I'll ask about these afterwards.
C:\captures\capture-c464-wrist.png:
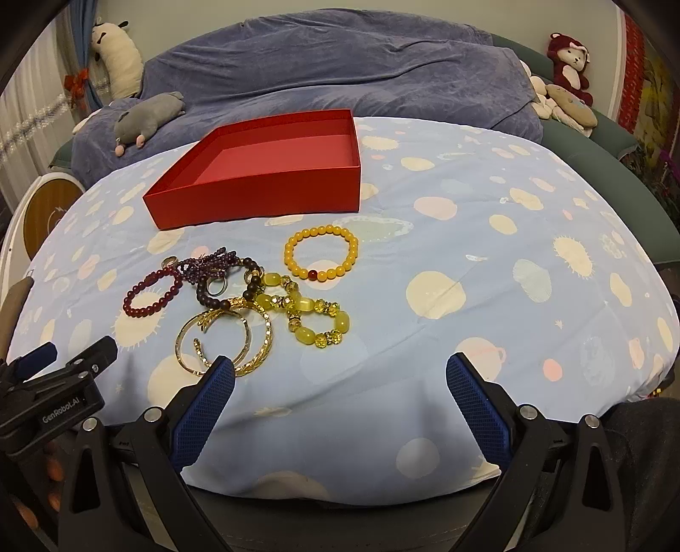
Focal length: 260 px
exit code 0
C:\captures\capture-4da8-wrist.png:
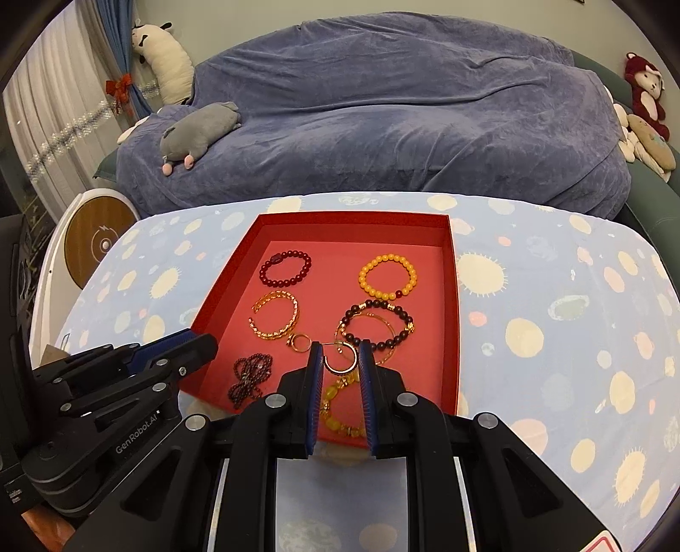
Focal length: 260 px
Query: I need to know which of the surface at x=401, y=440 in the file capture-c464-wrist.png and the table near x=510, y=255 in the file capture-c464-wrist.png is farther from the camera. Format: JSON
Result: {"value": "table near x=510, y=255 in the file capture-c464-wrist.png"}
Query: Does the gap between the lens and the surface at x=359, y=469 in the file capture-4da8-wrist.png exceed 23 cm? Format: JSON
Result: {"value": false}
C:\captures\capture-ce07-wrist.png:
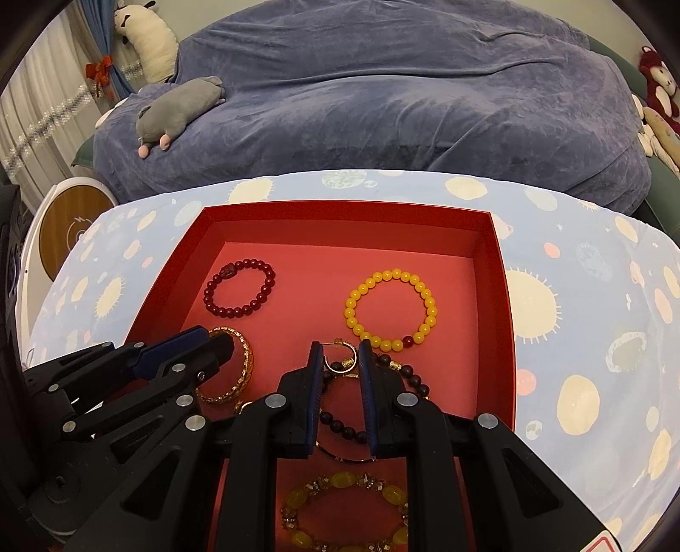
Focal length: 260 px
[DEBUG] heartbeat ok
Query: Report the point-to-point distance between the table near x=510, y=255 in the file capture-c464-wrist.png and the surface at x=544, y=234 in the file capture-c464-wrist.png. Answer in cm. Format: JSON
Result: {"value_cm": 8.2}
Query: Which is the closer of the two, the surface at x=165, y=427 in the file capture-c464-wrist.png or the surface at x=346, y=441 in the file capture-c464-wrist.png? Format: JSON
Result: {"value": "surface at x=165, y=427 in the file capture-c464-wrist.png"}
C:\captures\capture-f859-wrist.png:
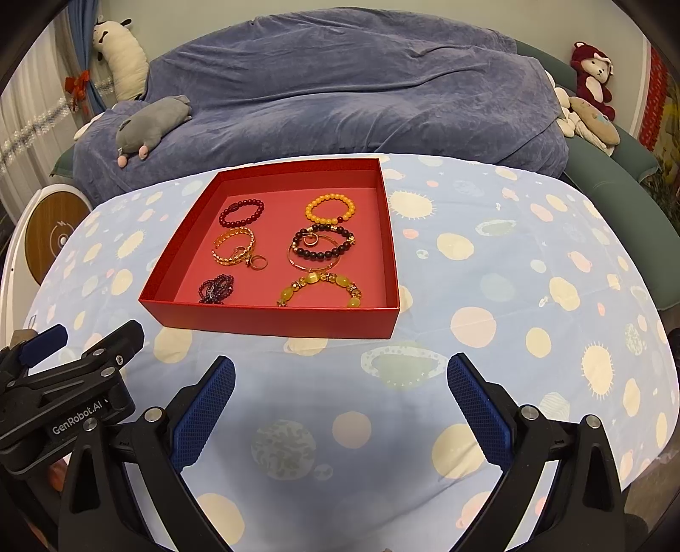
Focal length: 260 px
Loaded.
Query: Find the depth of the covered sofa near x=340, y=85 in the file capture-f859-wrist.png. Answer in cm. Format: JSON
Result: {"value_cm": 92.6}
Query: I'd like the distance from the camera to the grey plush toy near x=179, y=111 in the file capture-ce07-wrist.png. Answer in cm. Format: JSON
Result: {"value_cm": 67.2}
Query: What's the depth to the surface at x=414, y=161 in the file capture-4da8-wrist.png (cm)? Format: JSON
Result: {"value_cm": 70.6}
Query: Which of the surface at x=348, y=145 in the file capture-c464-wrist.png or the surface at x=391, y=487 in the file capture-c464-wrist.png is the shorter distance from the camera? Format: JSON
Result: {"value": "surface at x=391, y=487 in the file capture-c464-wrist.png"}
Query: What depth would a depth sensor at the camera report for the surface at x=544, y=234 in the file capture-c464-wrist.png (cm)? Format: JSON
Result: {"value_cm": 23.1}
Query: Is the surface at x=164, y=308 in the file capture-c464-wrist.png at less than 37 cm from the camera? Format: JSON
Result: {"value": true}
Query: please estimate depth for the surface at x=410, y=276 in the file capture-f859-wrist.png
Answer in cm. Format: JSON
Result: {"value_cm": 26.6}
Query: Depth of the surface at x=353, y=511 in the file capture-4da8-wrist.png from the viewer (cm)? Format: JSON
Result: {"value_cm": 15.0}
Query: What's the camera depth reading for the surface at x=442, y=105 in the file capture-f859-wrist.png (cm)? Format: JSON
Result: {"value_cm": 77.8}
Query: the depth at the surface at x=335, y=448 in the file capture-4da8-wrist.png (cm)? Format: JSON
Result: {"value_cm": 18.8}
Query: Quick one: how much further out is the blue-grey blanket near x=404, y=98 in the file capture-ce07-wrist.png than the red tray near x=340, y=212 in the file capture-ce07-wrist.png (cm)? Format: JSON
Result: {"value_cm": 36.8}
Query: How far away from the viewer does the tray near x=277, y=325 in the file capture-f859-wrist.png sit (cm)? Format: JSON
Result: {"value_cm": 21.2}
